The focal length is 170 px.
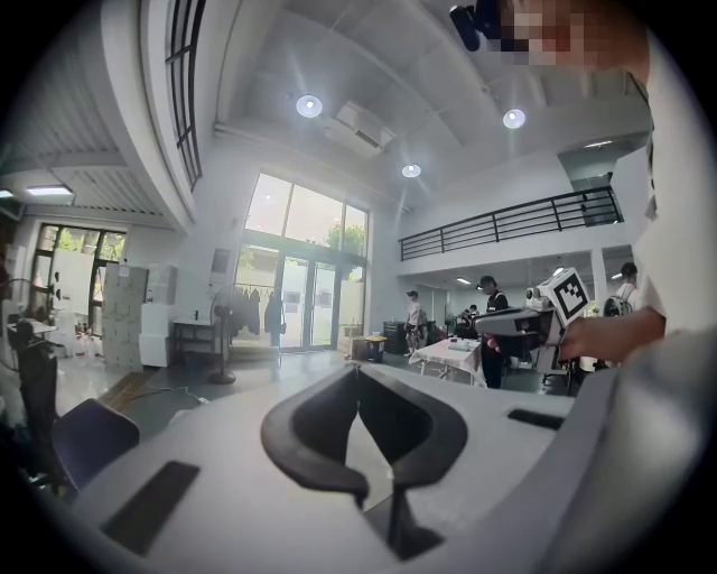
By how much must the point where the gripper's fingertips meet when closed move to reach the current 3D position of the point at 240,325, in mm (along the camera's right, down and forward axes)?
(-2192, 735, 2697)

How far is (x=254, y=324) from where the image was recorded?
9.749 ft

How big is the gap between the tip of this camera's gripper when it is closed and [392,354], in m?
4.814

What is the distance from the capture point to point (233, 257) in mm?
2967

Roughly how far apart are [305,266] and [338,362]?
8.196ft

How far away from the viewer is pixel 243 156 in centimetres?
301.4

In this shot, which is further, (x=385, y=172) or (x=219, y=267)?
(x=385, y=172)

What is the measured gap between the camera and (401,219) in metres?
6.284

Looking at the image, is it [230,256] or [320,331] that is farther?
[320,331]

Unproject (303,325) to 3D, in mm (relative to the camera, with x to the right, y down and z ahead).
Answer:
(-1313, 1044, 4089)

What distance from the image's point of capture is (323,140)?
11.927 feet

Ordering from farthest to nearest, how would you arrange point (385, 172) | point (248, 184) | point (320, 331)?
point (385, 172) > point (320, 331) > point (248, 184)

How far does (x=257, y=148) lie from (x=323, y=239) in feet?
9.755

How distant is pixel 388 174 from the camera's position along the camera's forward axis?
5028 millimetres

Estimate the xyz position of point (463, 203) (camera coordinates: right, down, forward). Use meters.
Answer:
(3.273, -2.453, 4.308)

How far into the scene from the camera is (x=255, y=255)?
3465 millimetres

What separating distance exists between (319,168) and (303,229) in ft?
6.019

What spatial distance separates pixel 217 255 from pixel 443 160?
6510 millimetres

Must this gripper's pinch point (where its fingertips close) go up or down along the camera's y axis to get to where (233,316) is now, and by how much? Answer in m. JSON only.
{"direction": "down", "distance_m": 0.560}

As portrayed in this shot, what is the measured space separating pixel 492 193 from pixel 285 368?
21.905ft

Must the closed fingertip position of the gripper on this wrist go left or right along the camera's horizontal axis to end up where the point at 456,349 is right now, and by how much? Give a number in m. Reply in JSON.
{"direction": "right", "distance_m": 1.349}

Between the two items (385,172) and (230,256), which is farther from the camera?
(385,172)

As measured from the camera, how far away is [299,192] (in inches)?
165.50

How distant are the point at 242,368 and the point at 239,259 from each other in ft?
7.300

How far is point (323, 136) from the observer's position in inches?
137.27

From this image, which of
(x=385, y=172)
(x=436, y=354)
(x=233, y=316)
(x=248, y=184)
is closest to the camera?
(x=436, y=354)

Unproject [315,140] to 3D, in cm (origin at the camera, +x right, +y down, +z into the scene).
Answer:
(-105.2, -382.0, 361.6)
